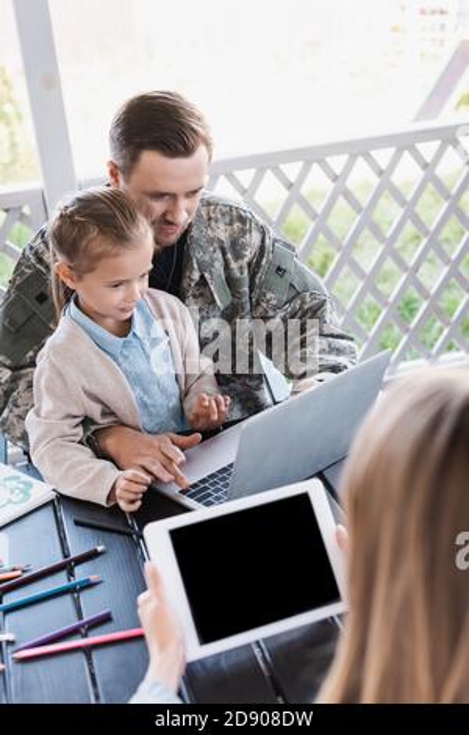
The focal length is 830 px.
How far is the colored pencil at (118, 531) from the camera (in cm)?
110.2
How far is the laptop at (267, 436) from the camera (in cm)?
109.3
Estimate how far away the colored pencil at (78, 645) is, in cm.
91.4
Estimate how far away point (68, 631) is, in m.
0.94
